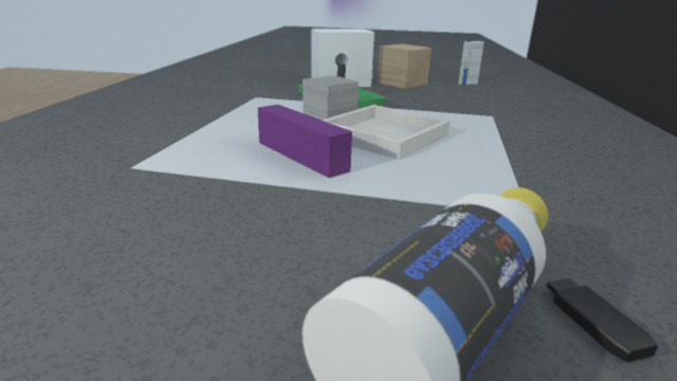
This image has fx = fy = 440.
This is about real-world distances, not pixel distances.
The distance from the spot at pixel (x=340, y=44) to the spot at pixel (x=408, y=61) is 0.11 meters.
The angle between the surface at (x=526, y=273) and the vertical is 18°.
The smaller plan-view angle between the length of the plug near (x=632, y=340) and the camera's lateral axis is 74°.
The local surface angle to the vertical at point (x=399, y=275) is 87°.
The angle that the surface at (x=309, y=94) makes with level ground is 90°.
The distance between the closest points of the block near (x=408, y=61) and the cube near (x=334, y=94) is 0.19 meters.
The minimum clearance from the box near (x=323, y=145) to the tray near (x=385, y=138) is 0.04 meters.
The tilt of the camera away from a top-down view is 65°.
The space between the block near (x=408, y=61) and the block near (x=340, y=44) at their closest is 0.02 meters.
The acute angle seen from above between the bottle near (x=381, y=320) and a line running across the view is 51°.
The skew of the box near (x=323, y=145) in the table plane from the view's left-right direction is 50°.
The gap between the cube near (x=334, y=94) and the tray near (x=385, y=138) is 0.01 meters.
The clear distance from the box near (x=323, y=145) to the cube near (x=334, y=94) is 0.07 meters.
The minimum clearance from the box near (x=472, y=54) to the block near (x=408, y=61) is 0.05 meters.
